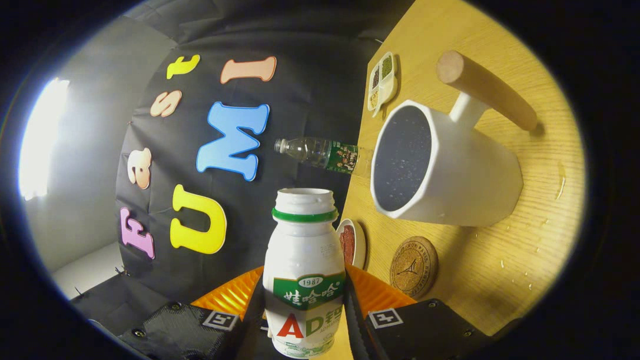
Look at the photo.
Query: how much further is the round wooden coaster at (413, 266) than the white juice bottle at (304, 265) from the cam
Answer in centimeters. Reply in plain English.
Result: The front-to-back separation from the white juice bottle at (304, 265) back to the round wooden coaster at (413, 266) is 8.7 centimeters.
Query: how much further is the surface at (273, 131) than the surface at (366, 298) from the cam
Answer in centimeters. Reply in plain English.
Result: The front-to-back separation from the surface at (366, 298) back to the surface at (273, 131) is 65.3 centimeters.
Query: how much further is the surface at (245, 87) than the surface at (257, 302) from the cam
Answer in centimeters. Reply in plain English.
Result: The front-to-back separation from the surface at (257, 302) back to the surface at (245, 87) is 63.9 centimeters.
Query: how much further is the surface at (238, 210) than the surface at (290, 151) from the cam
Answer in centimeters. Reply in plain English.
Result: The front-to-back separation from the surface at (290, 151) back to the surface at (238, 210) is 37.4 centimeters.
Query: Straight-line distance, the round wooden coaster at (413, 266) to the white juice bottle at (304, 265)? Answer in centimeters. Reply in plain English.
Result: Straight-line distance, the round wooden coaster at (413, 266) to the white juice bottle at (304, 265): 15.7 centimeters.
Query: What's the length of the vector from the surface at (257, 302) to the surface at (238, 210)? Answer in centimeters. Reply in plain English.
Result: A straight line from the surface at (257, 302) to the surface at (238, 210) would be 70.9 centimeters long.
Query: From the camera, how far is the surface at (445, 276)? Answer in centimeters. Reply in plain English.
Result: Along the camera's viewing axis, the surface at (445, 276) is 12.9 centimeters out.
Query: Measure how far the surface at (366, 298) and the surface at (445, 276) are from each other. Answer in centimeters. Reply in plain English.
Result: Going straight from the surface at (366, 298) to the surface at (445, 276) covers 10.5 centimeters.
